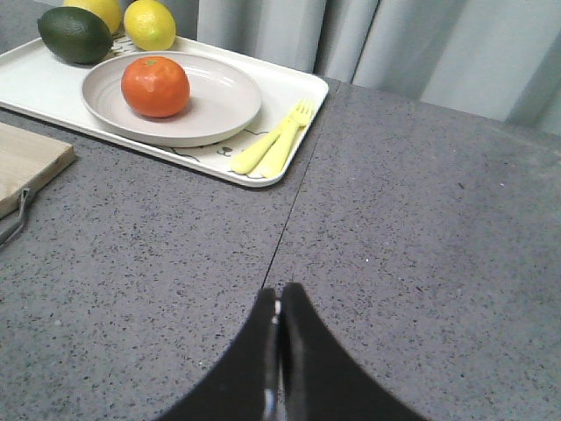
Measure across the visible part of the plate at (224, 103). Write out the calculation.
Real size ≈ 19.4 cm
Edges: (82, 99), (261, 99)
Size in pixels = 261 - 82 = 179 px
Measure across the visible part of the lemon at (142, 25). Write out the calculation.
Real size ≈ 6.5 cm
Edges: (124, 25), (175, 25)
Size in pixels = 175 - 124 = 51 px
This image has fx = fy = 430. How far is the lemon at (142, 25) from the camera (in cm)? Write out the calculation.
Distance from the camera = focal length * real size / size in pixels = 430 * 6.5 / 51 = 54.8 cm
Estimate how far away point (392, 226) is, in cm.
41.1
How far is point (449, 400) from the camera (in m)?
0.289
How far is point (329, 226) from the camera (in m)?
0.397
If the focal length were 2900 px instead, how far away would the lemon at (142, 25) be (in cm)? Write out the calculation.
Distance from the camera = focal length * real size / size in pixels = 2900 * 6.5 / 51 = 369.6 cm
